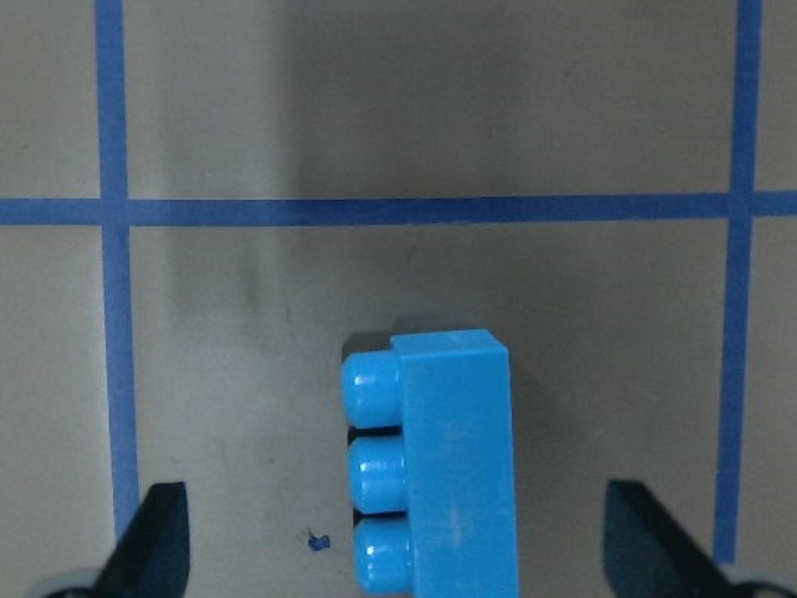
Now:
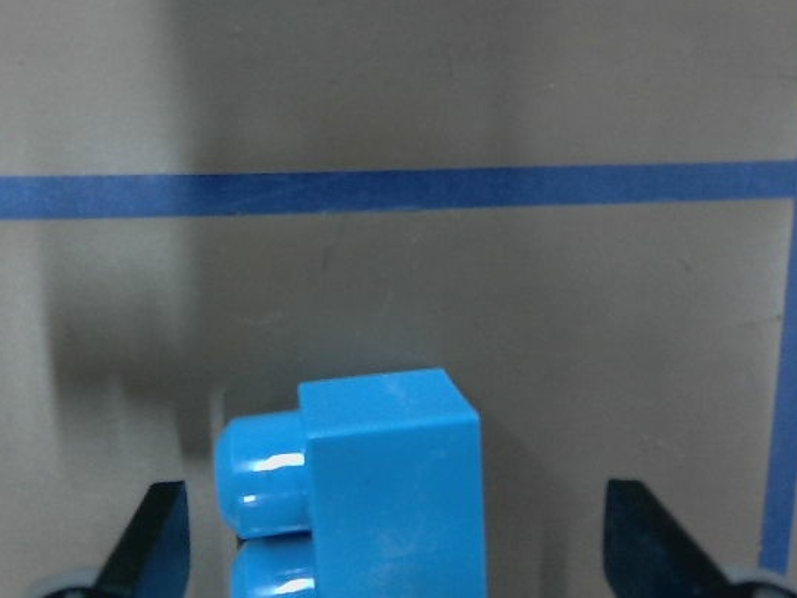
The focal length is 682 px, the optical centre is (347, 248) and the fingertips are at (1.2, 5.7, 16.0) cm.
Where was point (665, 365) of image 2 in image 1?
[640, 332]
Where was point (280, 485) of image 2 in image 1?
[382, 392]
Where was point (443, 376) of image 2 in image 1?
[486, 332]
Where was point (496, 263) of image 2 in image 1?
[522, 259]
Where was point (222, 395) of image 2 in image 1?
[341, 347]
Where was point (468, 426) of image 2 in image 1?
[501, 356]
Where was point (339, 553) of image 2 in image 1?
[419, 437]
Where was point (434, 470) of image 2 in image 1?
[480, 383]
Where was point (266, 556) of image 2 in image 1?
[373, 445]
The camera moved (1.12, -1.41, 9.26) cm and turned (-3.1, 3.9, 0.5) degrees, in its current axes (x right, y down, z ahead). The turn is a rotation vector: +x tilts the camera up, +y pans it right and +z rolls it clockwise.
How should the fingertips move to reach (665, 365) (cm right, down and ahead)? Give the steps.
Match in image 1: (640, 332)
Lens distortion: small
Without the rotation = (640, 332) rotated by (3.1, -3.9, -0.5) degrees = (586, 291)
Shift in x = 586 − 665 = -79 px
Pixels from centre = 586 − 347 = 239 px
Depth = (focal length × move right − pixels from centre × move ahead) / shift = (682 × 1.12 − 239 × 9.26) / (-79) = (763.84 − 2213.14) / (-79) = -1449.3 / (-79) = 18.3 cm
Right of the camera = (x − centre x) × depth / focal length = (665 − 347) × 18.3 / 682 = 8.5 cm
Down from the camera = (y − centre y) × depth / focal length = (365 − 248) × 18.3 / 682 = 3.1 cm
From the fingertips = (right, down, depth) − fingertips = (8.5, 3.1, 18.3) − (1.2, 5.7, 16.0) = (7.3, -2.6, 2.3) cm
Is that point where the fingertips would close? no
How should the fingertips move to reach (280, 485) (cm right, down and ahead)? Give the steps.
Match in image 1: (382, 392)
Lens distortion: small
Without the rotation = (382, 392) rotated by (3.1, -3.9, -0.5) degrees = (337, 354)
Shift in y = 354 − 485 = -131 px
Pixels from centre = 354 − 248 = 106 px
Depth = (focal length × move down − pixels from centre × move ahead) / shift = (682 × (-1.41) − 106 × 9.26) / (-131) = (-961.62 − 981.56) / (-131) = -1943.18 / (-131) = 14.8 cm
Right of the camera = (x − centre x) × depth / focal length = (280 − 347) × 14.8 / 682 = -1.5 cm
Down from the camera = (y − centre y) × depth / focal length = (485 − 248) × 14.8 / 682 = 5.1 cm
From the fingertips = (right, down, depth) − fingertips = (-1.5, 5.1, 14.8) − (1.2, 5.7, 16.0) = (-2.7, -0.6, -1.2) cm
Is that point where the fingertips would close? maybe
